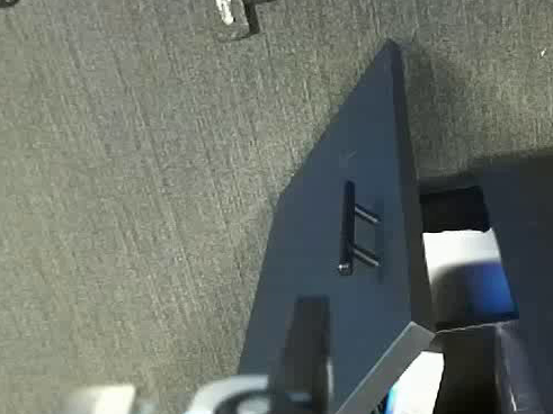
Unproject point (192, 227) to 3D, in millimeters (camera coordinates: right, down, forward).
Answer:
(-140, 37, 1467)

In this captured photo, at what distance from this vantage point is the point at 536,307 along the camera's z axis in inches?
34.39

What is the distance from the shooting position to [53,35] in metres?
1.336

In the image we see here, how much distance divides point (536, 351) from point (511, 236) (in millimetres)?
278

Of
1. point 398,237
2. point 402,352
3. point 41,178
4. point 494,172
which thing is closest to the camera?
point 402,352

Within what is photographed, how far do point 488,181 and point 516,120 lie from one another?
153mm

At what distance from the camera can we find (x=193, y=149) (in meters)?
1.398

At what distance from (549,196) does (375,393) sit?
2.271 feet

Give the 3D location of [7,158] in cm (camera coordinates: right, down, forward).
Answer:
(-42.8, -7.8, 144.2)

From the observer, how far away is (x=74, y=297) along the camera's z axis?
1557 mm

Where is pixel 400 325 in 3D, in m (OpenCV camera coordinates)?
(0.082, 0.079, 0.538)

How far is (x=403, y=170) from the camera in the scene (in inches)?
29.87

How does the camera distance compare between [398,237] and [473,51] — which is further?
[473,51]

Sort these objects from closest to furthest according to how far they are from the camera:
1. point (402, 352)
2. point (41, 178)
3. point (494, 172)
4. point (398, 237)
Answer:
point (402, 352) → point (398, 237) → point (494, 172) → point (41, 178)

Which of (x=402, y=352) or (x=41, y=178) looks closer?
(x=402, y=352)

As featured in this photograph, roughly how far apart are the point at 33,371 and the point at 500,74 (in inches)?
40.38

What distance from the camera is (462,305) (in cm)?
111.7

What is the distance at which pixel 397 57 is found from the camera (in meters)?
1.110

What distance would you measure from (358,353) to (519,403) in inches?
12.75

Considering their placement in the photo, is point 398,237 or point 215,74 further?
point 215,74

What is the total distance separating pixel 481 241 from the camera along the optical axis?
1230 millimetres

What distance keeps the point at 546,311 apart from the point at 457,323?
118 millimetres

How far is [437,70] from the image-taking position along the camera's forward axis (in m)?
1.296
